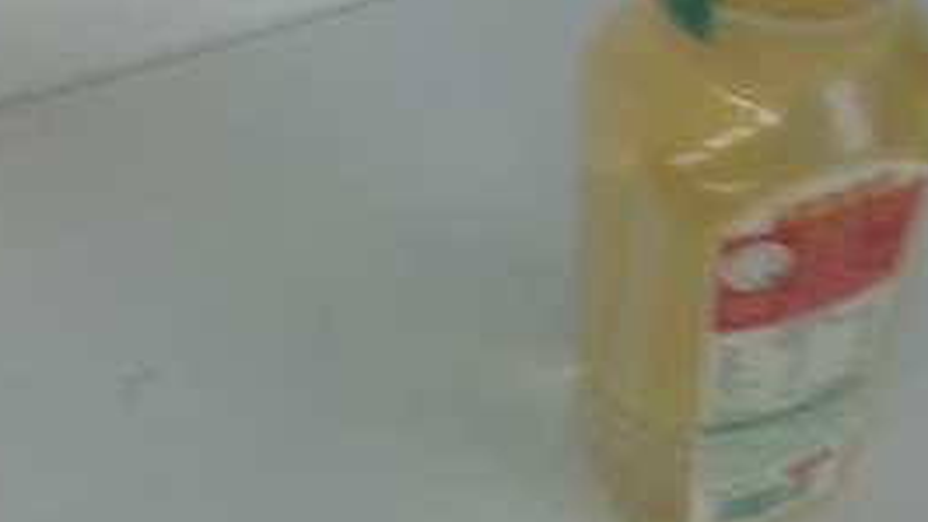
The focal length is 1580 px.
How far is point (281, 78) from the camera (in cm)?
51.9
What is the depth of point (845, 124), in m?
0.27
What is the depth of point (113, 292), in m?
0.47
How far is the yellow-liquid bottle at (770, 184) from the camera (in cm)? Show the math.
True size ≈ 6.2 cm
Endpoints: (587, 181), (926, 188)
Apparent size = √((926 − 587)² + (188 − 181)²) = 339 px
Distance = focal length × true size / apparent size = 1580 × 6.2 / 339 = 28.9 cm
